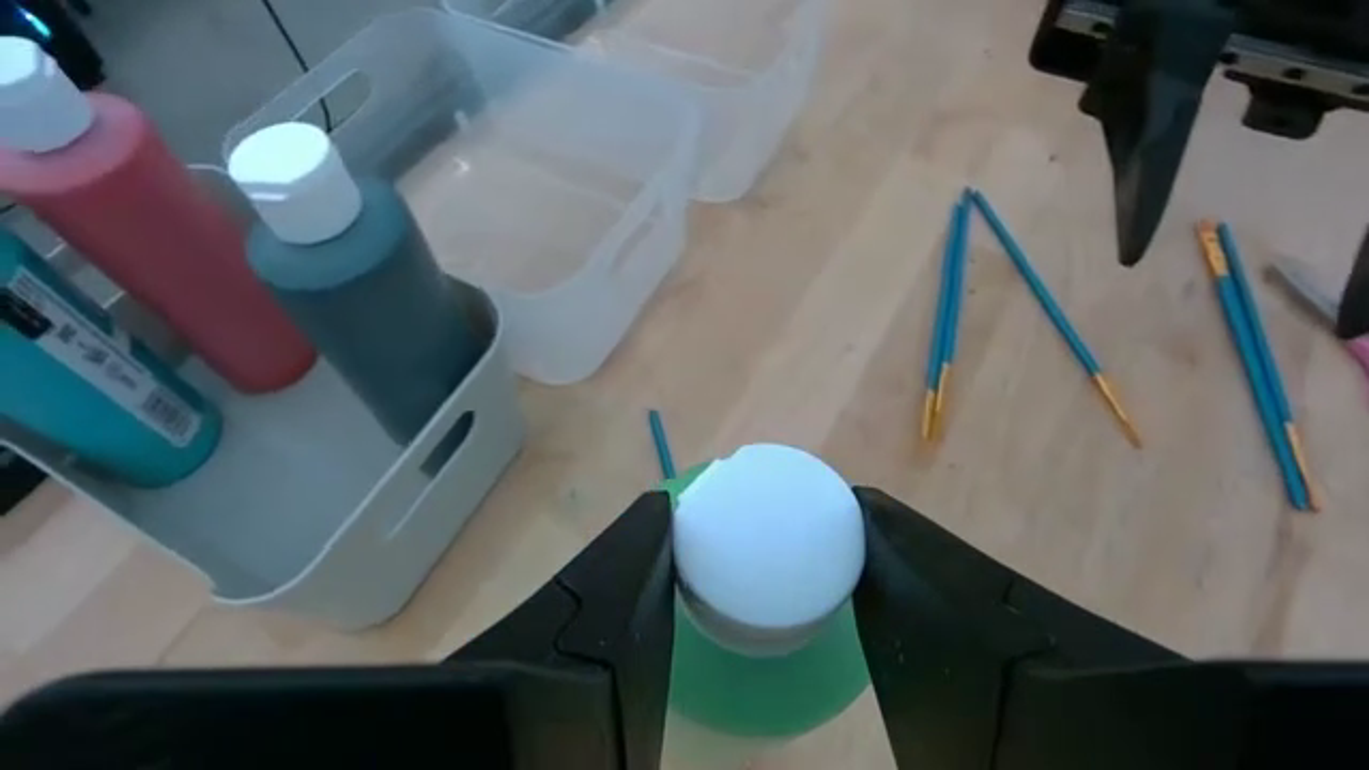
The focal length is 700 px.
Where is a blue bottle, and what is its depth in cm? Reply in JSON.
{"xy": [93, 394], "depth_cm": 26.5}
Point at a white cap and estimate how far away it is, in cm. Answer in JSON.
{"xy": [287, 170], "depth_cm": 18.5}
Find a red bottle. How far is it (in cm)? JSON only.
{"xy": [93, 172], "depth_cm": 22.8}
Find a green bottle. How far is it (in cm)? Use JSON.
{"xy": [766, 672], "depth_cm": 10.7}
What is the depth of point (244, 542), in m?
0.30
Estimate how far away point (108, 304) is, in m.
0.30
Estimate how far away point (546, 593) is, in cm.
7.1
